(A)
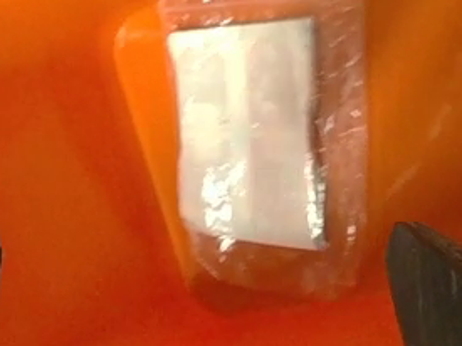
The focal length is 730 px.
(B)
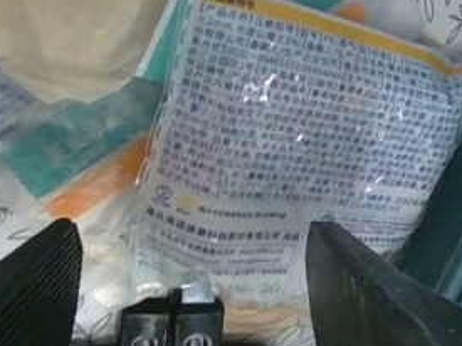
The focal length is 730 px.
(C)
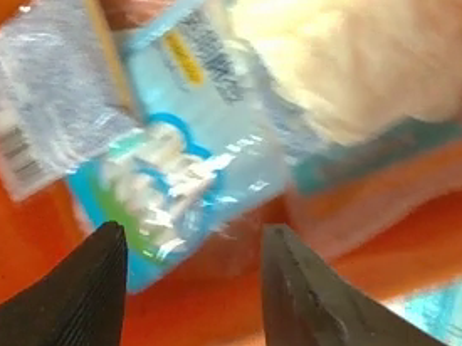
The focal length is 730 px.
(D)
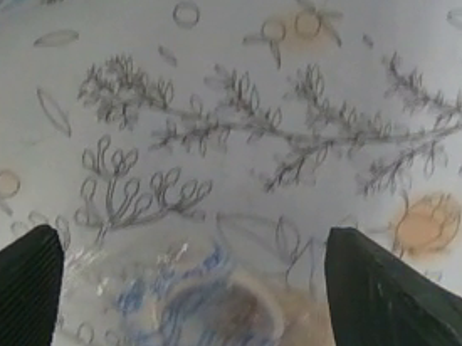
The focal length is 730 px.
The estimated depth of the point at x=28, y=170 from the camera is 186 mm.
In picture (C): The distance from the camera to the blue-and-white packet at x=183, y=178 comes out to 287 mm.
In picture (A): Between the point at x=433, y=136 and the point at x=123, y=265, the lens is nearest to the point at x=433, y=136.
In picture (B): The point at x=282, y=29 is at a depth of 137 mm.
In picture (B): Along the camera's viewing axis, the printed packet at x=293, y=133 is 147 mm out.
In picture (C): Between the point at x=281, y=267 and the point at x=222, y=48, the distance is 178 mm.
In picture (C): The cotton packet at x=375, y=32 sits 263 mm from the camera.
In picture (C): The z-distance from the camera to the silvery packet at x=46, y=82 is 288 mm.
